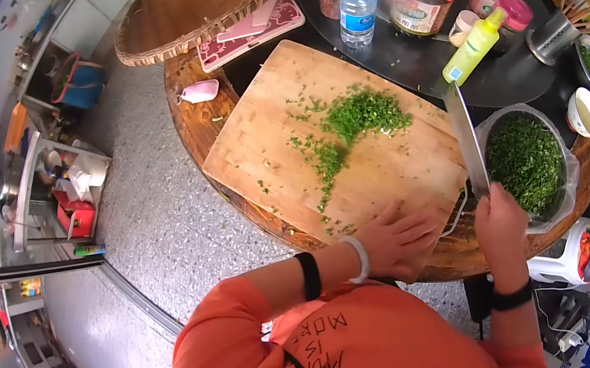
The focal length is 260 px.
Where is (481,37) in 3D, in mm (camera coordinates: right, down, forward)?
(260, -225, 264)

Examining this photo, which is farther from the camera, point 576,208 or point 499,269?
point 576,208

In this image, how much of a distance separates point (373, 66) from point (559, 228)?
1.966ft

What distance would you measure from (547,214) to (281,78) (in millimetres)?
588

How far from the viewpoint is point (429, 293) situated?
1107 mm

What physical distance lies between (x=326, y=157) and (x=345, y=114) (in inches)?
3.19

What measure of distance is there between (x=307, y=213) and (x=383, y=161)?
155 millimetres

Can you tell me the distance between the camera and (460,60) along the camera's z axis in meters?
0.341

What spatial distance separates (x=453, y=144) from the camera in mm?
392

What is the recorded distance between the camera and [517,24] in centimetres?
26.8

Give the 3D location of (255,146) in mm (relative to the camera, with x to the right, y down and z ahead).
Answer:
(-72, -67, 465)

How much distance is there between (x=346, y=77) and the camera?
43.7 centimetres

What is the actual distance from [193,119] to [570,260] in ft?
4.707

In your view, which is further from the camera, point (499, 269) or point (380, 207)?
point (380, 207)

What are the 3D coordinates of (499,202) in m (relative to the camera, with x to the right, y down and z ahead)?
(0.247, 0.021, 0.245)

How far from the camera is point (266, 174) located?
0.453 meters

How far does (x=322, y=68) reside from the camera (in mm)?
453

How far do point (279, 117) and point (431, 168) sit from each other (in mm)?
280

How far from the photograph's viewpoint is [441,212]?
38.8 centimetres

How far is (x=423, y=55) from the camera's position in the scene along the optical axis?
18.20 inches
